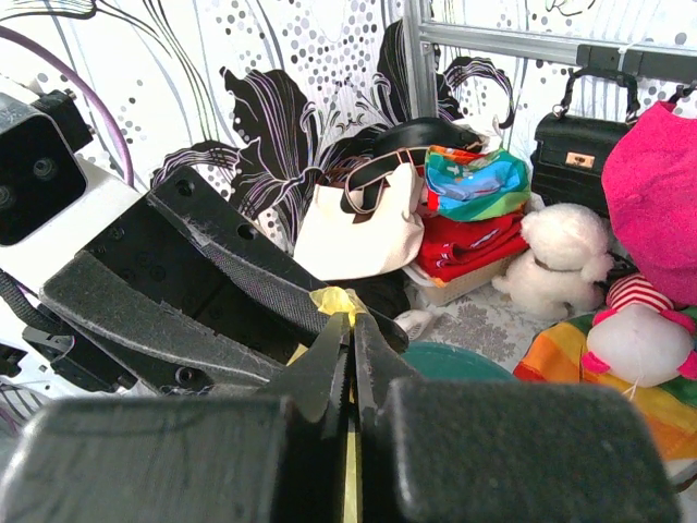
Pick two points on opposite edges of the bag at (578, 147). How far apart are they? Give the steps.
True span ≈ 20.4 cm
Edge pixels: (562, 202), (603, 69)
Apparent span = √((603 − 562)² + (202 − 69)²) = 139 px
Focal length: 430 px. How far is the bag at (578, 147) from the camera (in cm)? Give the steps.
Depth = focal length × true span / apparent span = 430 × 20.4 / 139 = 63.1 cm
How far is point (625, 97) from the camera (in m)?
0.584
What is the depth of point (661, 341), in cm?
56.6
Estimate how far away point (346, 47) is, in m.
0.822
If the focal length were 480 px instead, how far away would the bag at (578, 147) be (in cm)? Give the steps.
Depth = focal length × true span / apparent span = 480 × 20.4 / 139 = 70.4 cm
